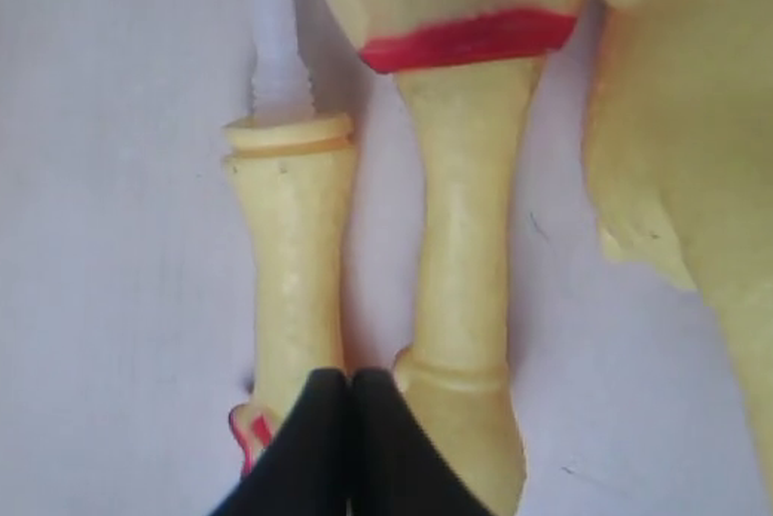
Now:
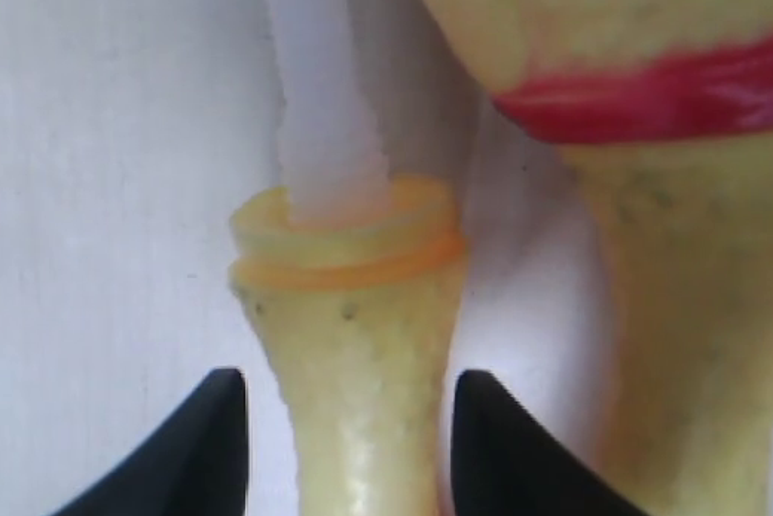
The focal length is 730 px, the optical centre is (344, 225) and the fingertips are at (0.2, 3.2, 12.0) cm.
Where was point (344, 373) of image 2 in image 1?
[280, 204]
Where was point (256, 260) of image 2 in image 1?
[235, 147]
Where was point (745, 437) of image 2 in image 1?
[481, 228]
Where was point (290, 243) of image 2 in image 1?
[254, 133]
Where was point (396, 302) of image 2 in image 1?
[310, 164]
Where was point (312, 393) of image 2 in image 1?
[263, 218]
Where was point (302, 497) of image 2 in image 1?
[257, 291]
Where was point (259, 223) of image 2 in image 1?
[238, 126]
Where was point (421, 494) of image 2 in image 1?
[326, 287]
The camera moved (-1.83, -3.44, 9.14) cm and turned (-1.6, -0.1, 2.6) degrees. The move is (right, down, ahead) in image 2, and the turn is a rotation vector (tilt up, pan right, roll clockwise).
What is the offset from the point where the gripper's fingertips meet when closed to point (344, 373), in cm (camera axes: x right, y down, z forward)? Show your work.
Same point in image 1: (280, 204)
Lens distortion: small
Corrected for the turn = (280, 204) rotated by (1.6, 0.1, -2.6) degrees = (280, 186)
Shift in y = 186 - 373 = -187 px
Pixels from centre = 186 - 225 = -39 px
Depth = (focal length · move down - pixels from centre · move ahead) / shift = (730 · (-3.44) - (-39) · 9.14) / (-187) = (-2511.2 - (-356.46)) / (-187) = -2154.74 / (-187) = 11.5 cm
Right of the camera = (x - centre x) · depth / focal length = (344 - 344) · 11.5 / 730 = 0.0 cm
Down from the camera = (y - centre y) · depth / focal length = (373 - 225) · 11.5 / 730 = 2.3 cm
Offset = (right, down, depth) - fingertips = (0.0, 2.3, 11.5) - (0.2, 3.2, 12.0) = (-0.2, -0.9, -0.5) cm
Between the fingers? yes
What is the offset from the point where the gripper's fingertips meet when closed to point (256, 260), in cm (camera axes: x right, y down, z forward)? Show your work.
Same point in image 1: (235, 147)
Lens distortion: small
Corrected for the turn = (235, 147) rotated by (1.6, 0.1, -2.6) degrees = (232, 131)
Shift in y = 131 - 260 = -129 px
Pixels from centre = 131 - 225 = -94 px
Depth = (focal length · move down - pixels from centre · move ahead) / shift = (730 · (-3.44) - (-94) · 9.14) / (-129) = (-2511.2 - (-859.16)) / (-129) = -1652.04 / (-129) = 12.8 cm
Right of the camera = (x - centre x) · depth / focal length = (256 - 344) · 12.8 / 730 = -1.5 cm
Down from the camera = (y - centre y) · depth / focal length = (260 - 225) · 12.8 / 730 = 0.6 cm
Offset = (right, down, depth) - fingertips = (-1.5, 0.6, 12.8) - (0.2, 3.2, 12.0) = (-1.7, -2.6, 0.8) cm
Between the fingers? no
